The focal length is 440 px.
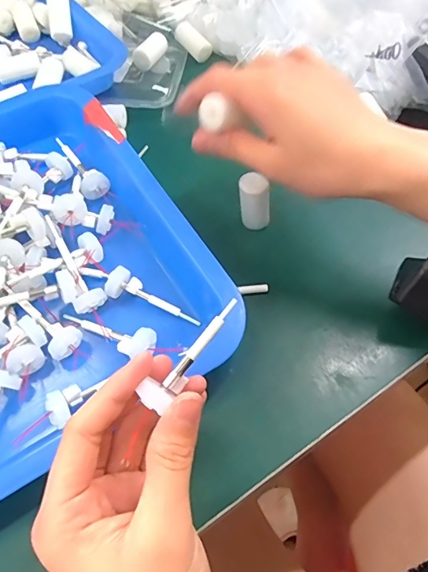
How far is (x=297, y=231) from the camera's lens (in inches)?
12.83

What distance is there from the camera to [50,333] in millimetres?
266

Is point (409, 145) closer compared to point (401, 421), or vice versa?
point (409, 145)

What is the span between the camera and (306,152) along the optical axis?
0.24m

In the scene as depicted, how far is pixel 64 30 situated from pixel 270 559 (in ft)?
1.75

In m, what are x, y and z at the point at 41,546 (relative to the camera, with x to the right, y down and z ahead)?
(-0.067, 0.101, 0.171)

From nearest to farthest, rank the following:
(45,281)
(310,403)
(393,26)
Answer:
(310,403) < (45,281) < (393,26)

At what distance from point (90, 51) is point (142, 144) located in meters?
0.12

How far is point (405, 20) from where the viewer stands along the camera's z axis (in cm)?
31.0

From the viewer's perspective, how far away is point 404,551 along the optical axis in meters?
0.38

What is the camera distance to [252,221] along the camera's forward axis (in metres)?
0.32

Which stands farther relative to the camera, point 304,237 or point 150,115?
point 150,115

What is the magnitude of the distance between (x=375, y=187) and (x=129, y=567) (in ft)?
0.69

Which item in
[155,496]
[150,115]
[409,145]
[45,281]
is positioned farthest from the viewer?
[150,115]

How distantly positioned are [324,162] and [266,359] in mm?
121

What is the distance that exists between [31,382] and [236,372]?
0.398 ft

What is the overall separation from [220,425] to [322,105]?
184 millimetres

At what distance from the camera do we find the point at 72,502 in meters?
0.17

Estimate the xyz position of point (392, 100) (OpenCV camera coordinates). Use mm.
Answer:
(156, -162, 387)

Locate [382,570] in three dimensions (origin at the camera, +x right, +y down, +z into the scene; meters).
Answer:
(0.148, 0.248, 0.387)

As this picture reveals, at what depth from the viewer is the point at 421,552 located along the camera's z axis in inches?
14.60

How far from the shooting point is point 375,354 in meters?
0.27

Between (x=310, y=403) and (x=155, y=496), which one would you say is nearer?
(x=155, y=496)
